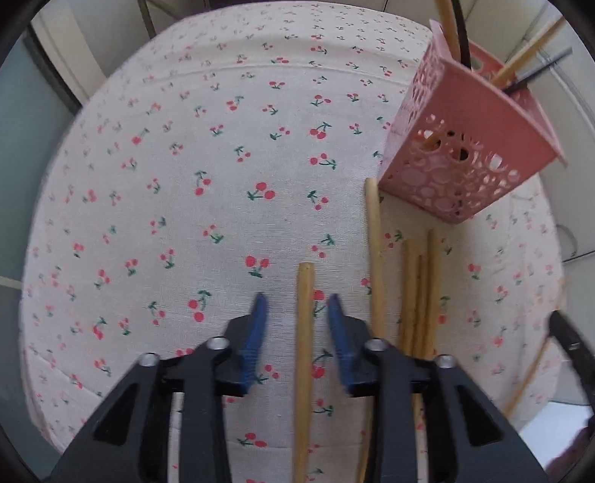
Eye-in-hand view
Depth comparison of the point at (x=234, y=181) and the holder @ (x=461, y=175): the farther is the point at (x=234, y=181).
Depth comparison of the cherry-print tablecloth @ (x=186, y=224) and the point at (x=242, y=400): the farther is the cherry-print tablecloth @ (x=186, y=224).
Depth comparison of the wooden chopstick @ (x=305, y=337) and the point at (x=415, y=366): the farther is the wooden chopstick @ (x=305, y=337).
